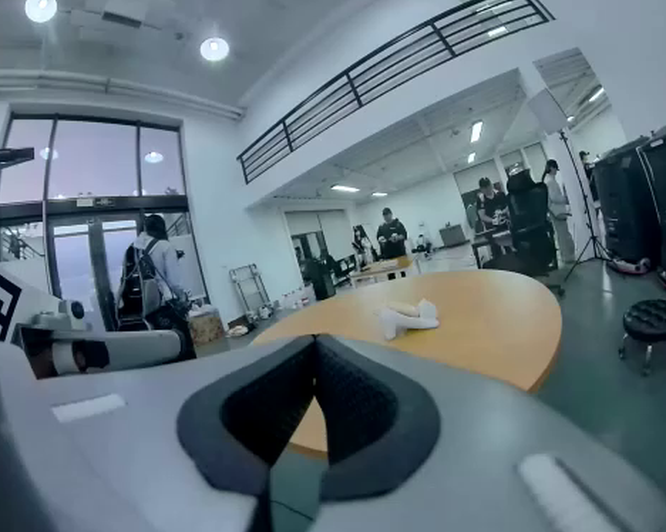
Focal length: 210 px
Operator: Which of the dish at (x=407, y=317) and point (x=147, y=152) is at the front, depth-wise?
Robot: The dish at (x=407, y=317), I think.
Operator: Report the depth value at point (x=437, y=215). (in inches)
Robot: It's about 187.5 inches away.
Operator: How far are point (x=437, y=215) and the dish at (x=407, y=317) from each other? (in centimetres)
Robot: Around 497.8 centimetres.
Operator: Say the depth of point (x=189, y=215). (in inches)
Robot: Roughly 127.5 inches from the viewpoint.
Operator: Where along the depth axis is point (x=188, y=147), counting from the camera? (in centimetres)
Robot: Maybe 297.5 centimetres.
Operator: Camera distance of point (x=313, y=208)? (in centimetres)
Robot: It's about 518.6 centimetres away.
